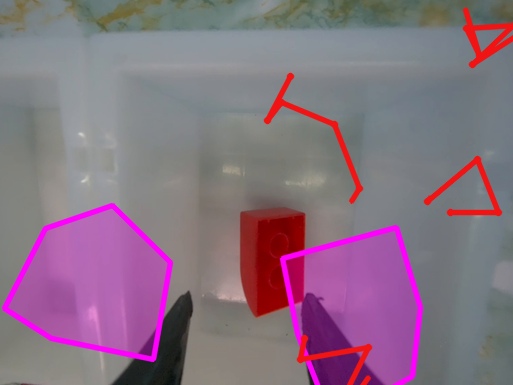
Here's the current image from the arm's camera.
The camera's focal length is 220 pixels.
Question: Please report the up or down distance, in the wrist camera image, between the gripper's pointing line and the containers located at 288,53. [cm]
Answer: up by 8.9 centimeters

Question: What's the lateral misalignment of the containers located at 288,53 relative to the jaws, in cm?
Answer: right by 1.3 centimeters

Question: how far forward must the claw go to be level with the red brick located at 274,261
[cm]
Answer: approximately 2.7 centimeters

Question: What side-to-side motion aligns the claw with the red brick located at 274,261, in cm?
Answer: right by 1.8 centimeters

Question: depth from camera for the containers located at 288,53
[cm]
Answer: approximately 6.1 centimeters

